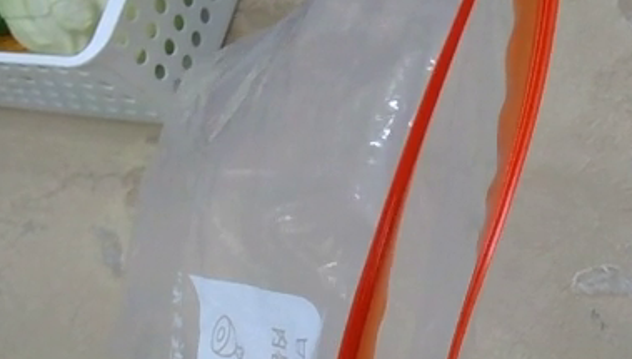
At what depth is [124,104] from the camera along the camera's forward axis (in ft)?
1.399

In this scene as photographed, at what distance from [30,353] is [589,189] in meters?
0.322

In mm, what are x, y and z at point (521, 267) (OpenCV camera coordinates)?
(90, 38, 308)

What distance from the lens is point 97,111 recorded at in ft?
1.507

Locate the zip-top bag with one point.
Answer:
(275,202)

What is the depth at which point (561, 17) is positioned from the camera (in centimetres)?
34.7

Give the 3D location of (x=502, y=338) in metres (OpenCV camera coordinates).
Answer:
(0.080, 0.068, 0.300)

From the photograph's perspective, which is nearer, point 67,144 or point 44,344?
point 44,344

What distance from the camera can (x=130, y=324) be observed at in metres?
0.404

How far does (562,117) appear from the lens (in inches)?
12.82

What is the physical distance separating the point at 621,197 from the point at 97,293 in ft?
0.945

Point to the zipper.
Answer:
(507, 117)

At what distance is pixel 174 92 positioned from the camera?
420 millimetres

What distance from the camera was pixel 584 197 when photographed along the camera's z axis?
12.02 inches

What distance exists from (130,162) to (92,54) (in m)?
0.098

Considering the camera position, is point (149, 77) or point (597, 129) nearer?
point (597, 129)

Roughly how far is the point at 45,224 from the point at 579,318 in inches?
12.81

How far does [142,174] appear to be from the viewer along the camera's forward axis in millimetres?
443

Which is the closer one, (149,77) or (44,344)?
(149,77)
